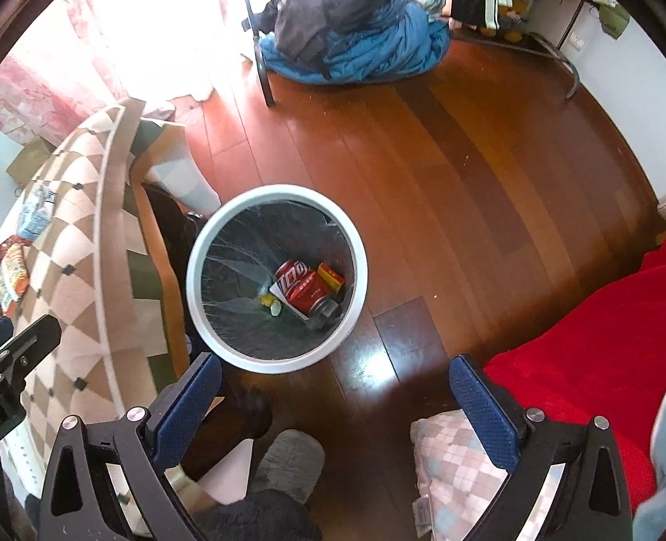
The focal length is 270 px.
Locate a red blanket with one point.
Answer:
(604, 344)

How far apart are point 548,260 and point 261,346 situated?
2.487ft

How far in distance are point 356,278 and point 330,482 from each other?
1.721 feet

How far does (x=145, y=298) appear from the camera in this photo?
30.2 centimetres

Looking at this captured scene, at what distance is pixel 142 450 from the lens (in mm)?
47

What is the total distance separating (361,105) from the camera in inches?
29.30

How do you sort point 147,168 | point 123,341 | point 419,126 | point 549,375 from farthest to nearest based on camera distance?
point 419,126, point 147,168, point 549,375, point 123,341

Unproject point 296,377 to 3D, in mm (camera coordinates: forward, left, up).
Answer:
(580, 82, -239)

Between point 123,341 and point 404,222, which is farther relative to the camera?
point 404,222

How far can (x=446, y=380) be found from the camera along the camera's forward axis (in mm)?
554

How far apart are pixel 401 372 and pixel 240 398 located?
376mm

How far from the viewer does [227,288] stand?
43.8 centimetres

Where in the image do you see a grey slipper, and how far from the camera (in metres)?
[288,469], 0.463 metres

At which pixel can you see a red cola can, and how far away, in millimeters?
[304, 286], 524 millimeters

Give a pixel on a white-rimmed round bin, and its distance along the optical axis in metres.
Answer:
(359, 268), 0.341 metres

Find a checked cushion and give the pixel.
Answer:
[462,464]

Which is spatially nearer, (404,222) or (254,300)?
(254,300)

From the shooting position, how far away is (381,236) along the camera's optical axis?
642mm

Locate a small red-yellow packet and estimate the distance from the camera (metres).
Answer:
[330,277], 0.517 metres

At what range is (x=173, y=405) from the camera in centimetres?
6.9

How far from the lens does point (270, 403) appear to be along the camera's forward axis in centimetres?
56.8

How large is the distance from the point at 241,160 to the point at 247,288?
42.3cm

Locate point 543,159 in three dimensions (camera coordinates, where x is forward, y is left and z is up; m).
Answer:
(0.672, -0.714, 0.384)
